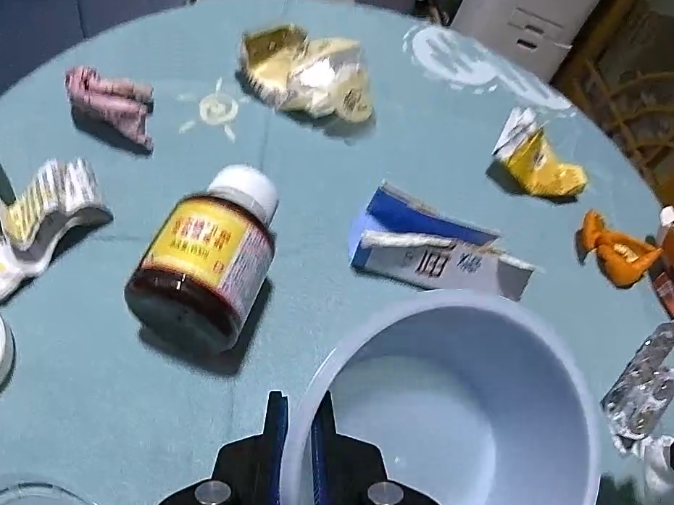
Given a 8 cm finger opening, is the brown bottle narrow enough?
Answer:
yes
In the wrist camera image, which vertical direction is the brown bottle from the white lid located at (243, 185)? Reply with down or up.
Answer:
down
